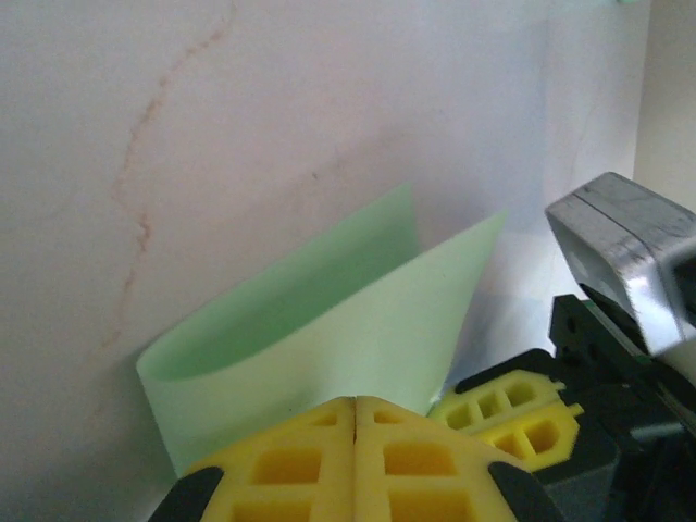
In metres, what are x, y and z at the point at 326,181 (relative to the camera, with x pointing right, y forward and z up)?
(-0.005, 0.108, 0.020)

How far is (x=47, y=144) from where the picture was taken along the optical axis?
0.06 metres

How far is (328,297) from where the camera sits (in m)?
0.12

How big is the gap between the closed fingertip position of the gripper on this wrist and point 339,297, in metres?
0.04

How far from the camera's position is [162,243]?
0.255ft

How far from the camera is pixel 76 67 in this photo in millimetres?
64

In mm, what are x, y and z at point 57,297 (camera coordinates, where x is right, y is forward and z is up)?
(-45, 66, -6)

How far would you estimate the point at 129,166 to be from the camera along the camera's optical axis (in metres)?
0.07

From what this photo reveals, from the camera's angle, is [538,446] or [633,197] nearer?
[633,197]

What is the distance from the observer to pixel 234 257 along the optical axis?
0.296ft

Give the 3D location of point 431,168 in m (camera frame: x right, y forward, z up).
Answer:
(0.028, 0.146, 0.032)

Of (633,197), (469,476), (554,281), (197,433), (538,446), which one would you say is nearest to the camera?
(469,476)

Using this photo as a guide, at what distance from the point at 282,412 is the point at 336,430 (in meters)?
0.03

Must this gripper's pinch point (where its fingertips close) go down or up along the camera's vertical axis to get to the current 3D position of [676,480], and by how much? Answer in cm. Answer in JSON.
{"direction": "down", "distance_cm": 3.4}

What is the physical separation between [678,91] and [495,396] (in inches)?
21.05

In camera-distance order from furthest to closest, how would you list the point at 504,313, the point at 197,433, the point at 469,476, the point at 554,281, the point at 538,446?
the point at 554,281 → the point at 504,313 → the point at 538,446 → the point at 197,433 → the point at 469,476

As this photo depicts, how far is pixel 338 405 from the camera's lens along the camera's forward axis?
0.09 m

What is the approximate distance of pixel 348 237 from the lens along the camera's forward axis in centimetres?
11.8

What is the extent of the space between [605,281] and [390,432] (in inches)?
3.42

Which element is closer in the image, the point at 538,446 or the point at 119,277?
the point at 119,277

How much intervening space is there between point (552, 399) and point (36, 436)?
14.4cm

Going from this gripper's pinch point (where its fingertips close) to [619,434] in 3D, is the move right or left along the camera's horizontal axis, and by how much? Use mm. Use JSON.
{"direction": "right", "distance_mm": 80}

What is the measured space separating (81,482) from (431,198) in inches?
4.82

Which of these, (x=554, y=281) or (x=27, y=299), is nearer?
(x=27, y=299)

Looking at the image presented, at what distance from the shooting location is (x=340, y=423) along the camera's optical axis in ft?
0.25

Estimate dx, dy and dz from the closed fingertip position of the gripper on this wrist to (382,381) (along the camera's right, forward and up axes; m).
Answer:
(0.009, 0.047, -0.005)

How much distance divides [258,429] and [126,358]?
0.122 feet
